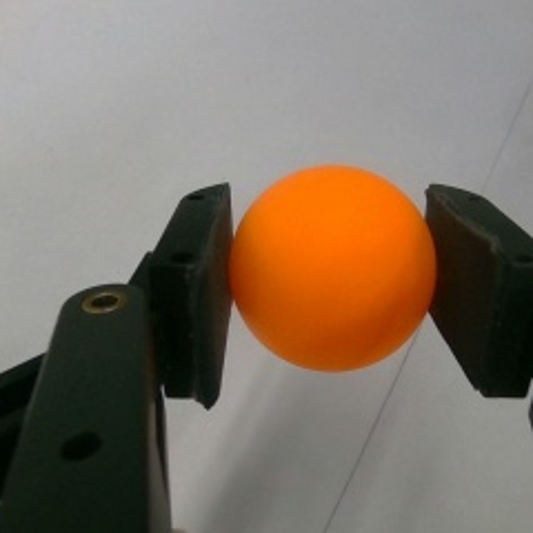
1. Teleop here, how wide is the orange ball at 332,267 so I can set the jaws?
To grasp the orange ball at 332,267, the gripper must open about 3.9 cm.
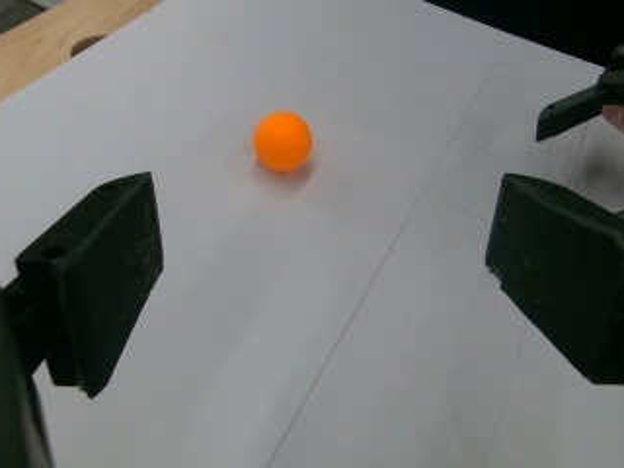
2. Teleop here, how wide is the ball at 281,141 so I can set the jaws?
To grasp the ball at 281,141, the gripper must open about 3.9 cm.
